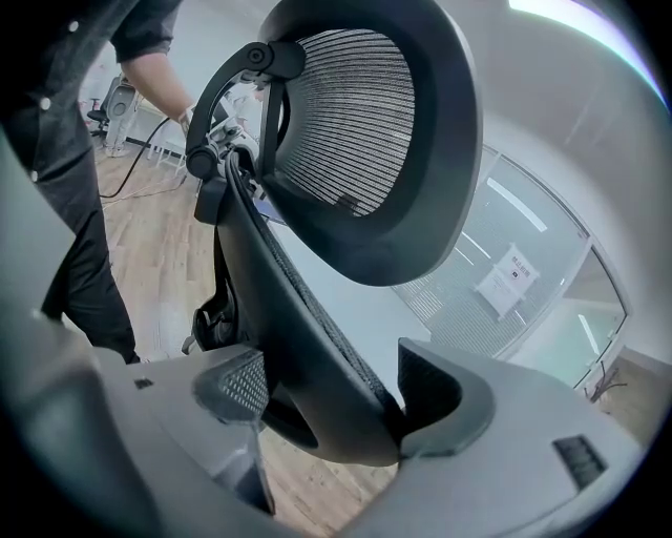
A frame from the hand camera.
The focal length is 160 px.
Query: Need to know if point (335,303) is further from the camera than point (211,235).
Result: No
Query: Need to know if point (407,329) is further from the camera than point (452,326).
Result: No
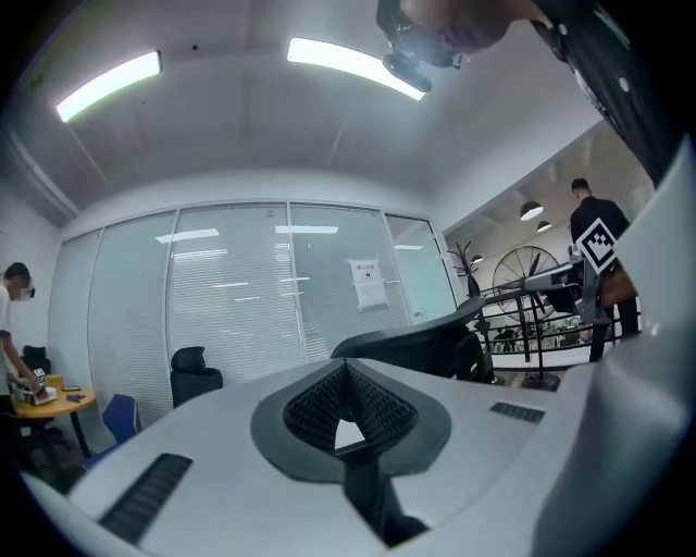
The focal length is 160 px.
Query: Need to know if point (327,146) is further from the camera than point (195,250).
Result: Yes
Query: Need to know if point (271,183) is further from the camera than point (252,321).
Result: Yes
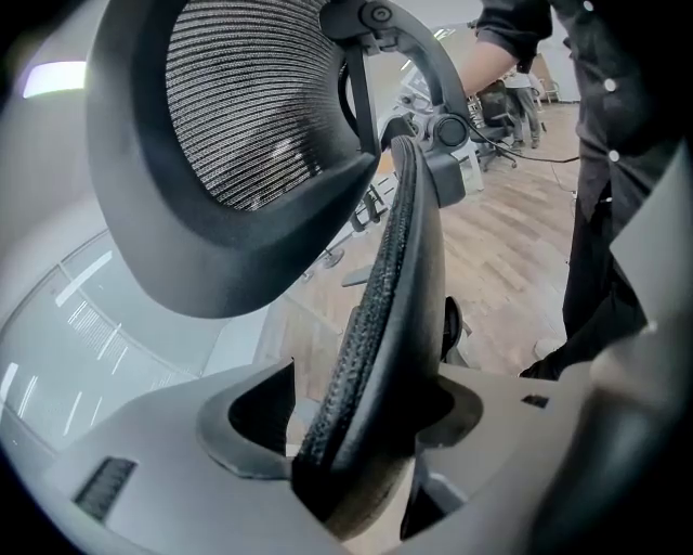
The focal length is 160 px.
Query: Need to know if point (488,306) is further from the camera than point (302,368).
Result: No
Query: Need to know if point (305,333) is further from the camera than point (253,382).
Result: Yes
